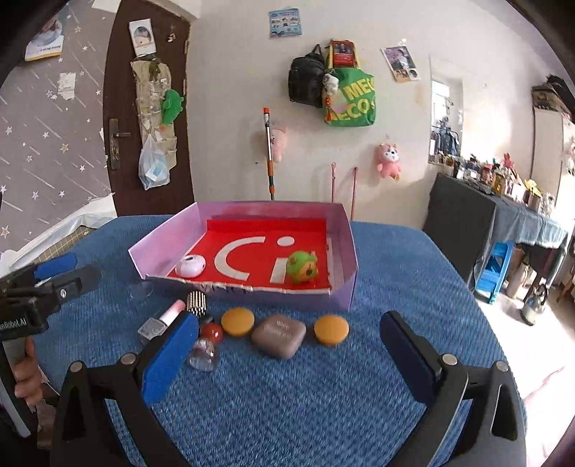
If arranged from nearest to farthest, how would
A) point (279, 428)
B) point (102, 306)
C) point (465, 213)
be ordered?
1. point (279, 428)
2. point (102, 306)
3. point (465, 213)

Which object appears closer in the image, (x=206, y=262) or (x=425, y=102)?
(x=206, y=262)

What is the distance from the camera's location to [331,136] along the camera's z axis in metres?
1.26

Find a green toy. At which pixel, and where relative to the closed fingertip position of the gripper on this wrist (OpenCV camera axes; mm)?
[300,267], offset (15, -14, 153)

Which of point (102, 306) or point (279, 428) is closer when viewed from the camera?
point (279, 428)

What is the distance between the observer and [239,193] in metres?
1.54

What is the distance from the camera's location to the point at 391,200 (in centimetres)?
140.3

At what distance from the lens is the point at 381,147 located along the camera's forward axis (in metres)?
1.20

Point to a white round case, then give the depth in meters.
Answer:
(190, 266), 0.305 meters

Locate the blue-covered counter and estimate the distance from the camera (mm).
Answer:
(287, 402), 161 mm

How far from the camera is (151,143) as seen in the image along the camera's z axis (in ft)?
3.04

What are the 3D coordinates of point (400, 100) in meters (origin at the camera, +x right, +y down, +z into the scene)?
(0.737, -0.972, 1.058)

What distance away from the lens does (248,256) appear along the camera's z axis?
1.231ft

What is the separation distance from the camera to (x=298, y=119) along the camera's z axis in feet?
4.03

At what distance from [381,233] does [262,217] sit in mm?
258

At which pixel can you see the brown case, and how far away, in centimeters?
[279,336], 20.9 centimeters

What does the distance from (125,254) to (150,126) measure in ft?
3.10

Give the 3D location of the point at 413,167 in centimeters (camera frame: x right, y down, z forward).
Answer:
(86.6, -56.7, 126.6)

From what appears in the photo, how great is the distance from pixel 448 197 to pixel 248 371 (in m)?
1.48

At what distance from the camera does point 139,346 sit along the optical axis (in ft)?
0.65

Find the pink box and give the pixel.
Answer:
[344, 291]

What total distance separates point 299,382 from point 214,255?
27.1cm
